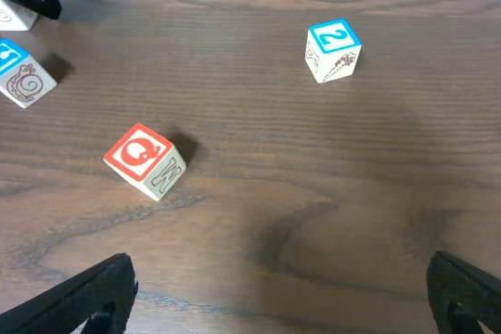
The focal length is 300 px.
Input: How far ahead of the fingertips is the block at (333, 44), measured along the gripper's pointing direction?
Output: 6 in
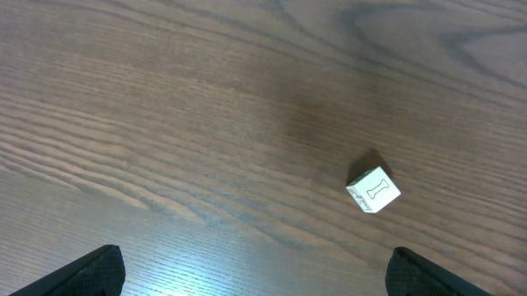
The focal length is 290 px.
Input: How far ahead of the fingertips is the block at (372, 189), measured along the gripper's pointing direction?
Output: 6 in
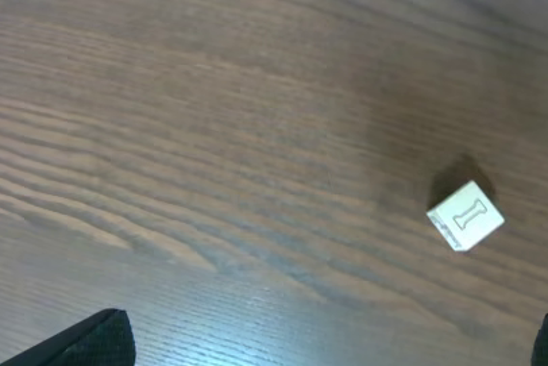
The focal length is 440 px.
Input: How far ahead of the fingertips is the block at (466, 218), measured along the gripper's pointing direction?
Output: 6 in
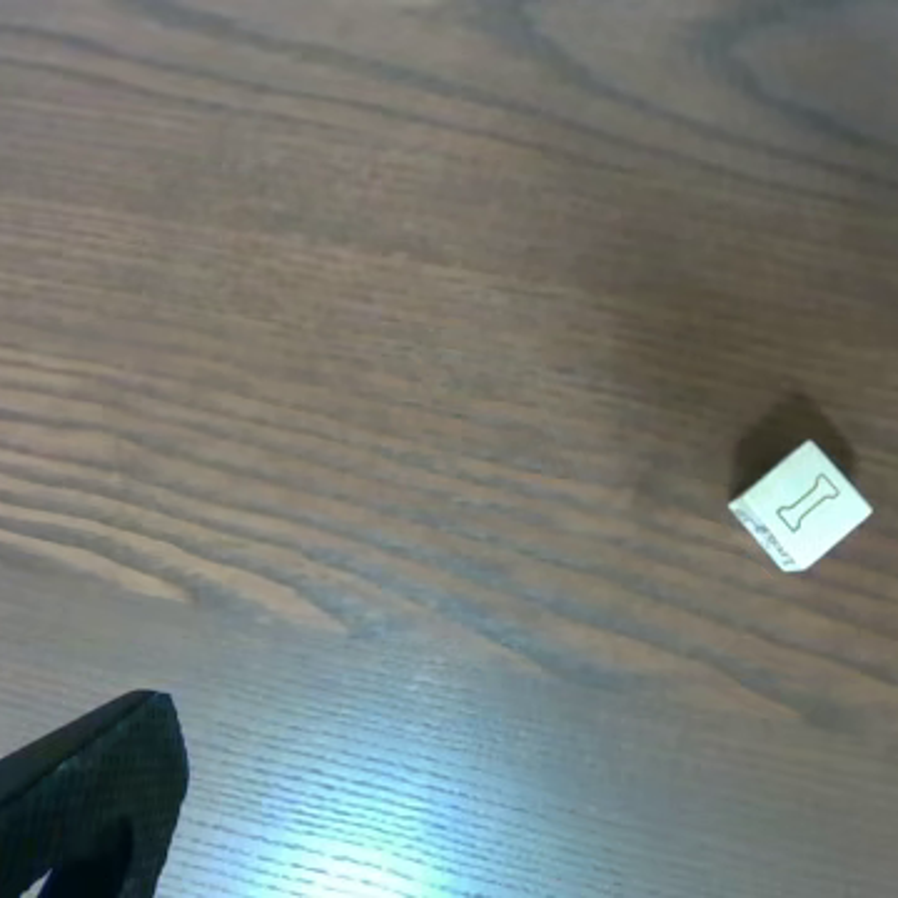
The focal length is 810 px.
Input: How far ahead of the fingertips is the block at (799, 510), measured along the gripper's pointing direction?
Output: 6 in
